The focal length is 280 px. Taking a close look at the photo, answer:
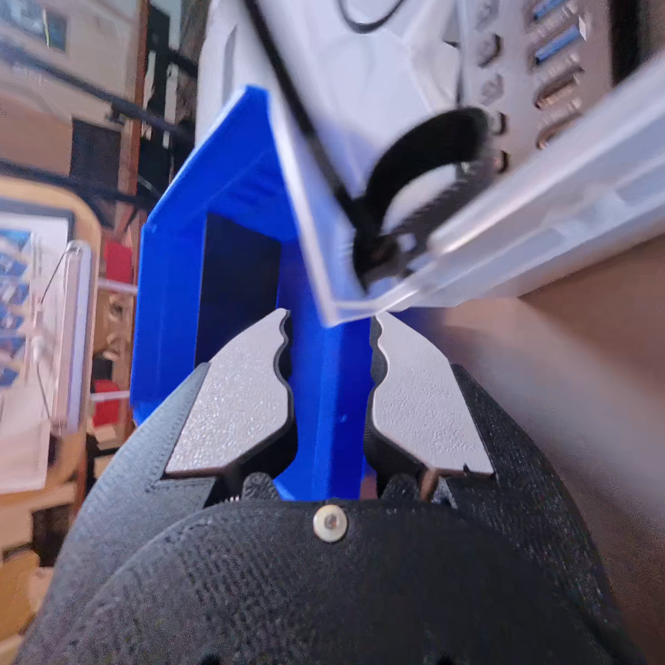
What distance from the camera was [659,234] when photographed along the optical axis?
0.097 metres

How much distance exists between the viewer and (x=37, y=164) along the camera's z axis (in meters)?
3.367

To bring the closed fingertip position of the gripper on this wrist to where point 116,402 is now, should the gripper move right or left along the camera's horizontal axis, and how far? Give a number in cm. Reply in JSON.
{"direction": "left", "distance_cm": 117.4}

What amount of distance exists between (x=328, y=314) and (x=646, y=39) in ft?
0.347

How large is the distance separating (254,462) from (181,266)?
0.334 metres

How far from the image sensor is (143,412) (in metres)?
0.315

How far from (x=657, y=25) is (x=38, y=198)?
0.478 m

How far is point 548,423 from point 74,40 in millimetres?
5816

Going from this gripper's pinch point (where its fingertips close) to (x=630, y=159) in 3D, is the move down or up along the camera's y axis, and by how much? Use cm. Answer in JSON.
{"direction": "up", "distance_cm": 1.6}

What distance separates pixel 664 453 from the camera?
95 mm

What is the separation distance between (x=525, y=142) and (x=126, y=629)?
150mm

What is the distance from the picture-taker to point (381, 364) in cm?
9.7

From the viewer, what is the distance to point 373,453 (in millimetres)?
74

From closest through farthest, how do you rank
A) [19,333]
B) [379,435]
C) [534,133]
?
1. [379,435]
2. [534,133]
3. [19,333]

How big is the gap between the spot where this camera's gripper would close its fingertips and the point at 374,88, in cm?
14.4

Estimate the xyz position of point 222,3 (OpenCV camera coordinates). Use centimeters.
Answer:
(-18.0, -54.0, 45.7)

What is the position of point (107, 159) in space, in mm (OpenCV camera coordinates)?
(-1545, -1192, 1919)

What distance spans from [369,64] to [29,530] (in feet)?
17.198

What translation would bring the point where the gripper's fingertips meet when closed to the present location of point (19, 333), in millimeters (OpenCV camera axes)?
(-325, 10, 145)

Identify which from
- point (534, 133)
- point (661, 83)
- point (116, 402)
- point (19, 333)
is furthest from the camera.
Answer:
point (116, 402)

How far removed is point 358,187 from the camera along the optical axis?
14.3 cm

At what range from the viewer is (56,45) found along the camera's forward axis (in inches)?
129.70

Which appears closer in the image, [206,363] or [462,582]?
[462,582]

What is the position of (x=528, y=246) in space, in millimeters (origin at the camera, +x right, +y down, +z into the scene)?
(47, -21, 67)

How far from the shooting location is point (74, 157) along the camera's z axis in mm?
1825

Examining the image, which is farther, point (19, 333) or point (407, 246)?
point (19, 333)

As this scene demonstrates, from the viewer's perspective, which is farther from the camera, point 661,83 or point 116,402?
point 116,402
